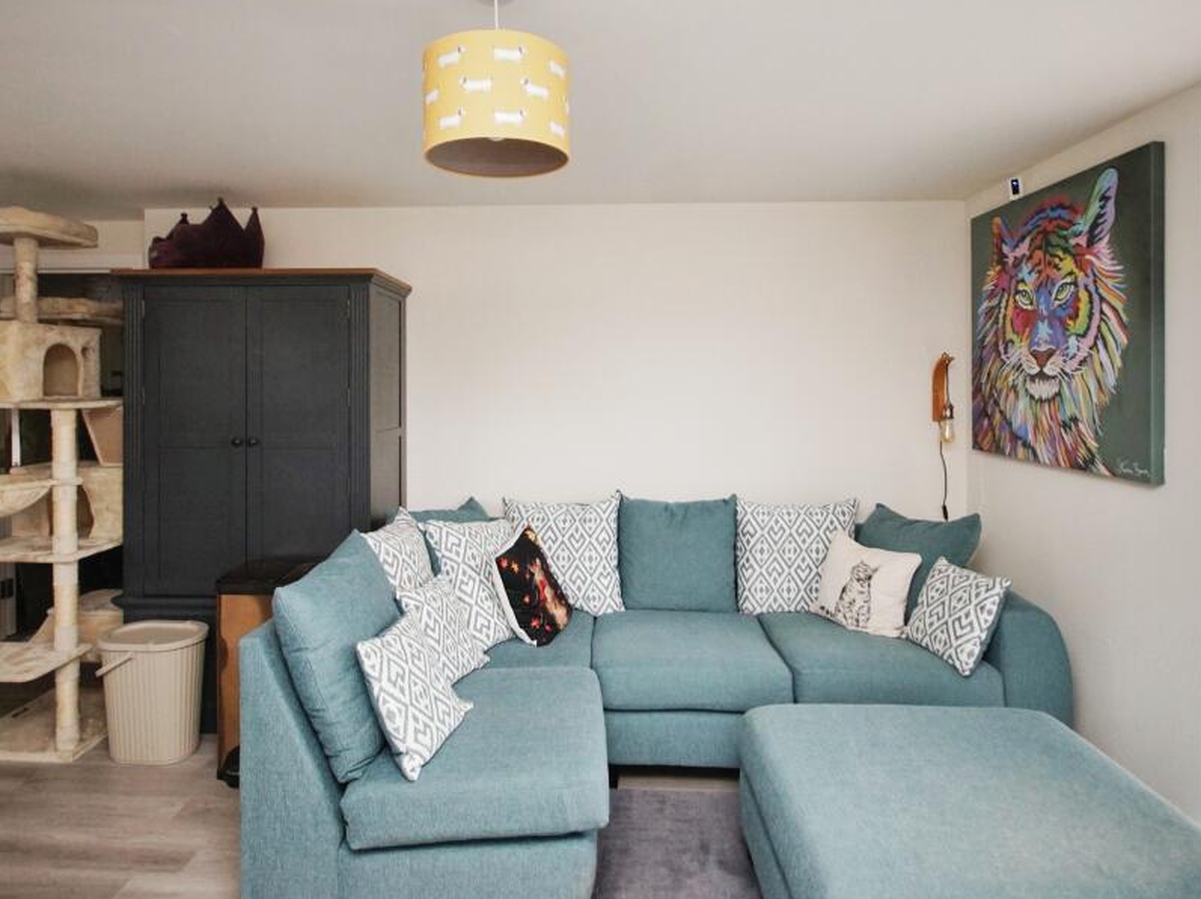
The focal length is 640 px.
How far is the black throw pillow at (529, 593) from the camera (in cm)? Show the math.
Edge pixels: (508, 545), (554, 639)
Actual size ≈ 44.1 cm
Size in the image = √((554 − 508)² + (639 − 545)²) = 105 px
Depth = focal length × actual size / size in the image = 640 × 44.1 / 105 = 268.8 cm
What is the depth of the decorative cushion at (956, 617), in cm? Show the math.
Edge pixels: (1004, 578), (960, 675)
Actual size ≈ 42.4 cm
Size in the image = √((1004 − 960)² + (675 − 578)²) = 107 px
Depth = focal length × actual size / size in the image = 640 × 42.4 / 107 = 253.6 cm
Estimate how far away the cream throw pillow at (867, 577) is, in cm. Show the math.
Edge pixels: (820, 572), (908, 599)
Actual size ≈ 41.4 cm
Size in the image = √((908 − 820)² + (599 − 572)²) = 92 px
Depth = focal length × actual size / size in the image = 640 × 41.4 / 92 = 288.0 cm
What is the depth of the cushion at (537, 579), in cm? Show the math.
Edge pixels: (508, 546), (554, 639)
Actual size ≈ 43.9 cm
Size in the image = √((554 − 508)² + (639 − 546)²) = 104 px
Depth = focal length × actual size / size in the image = 640 × 43.9 / 104 = 270.2 cm
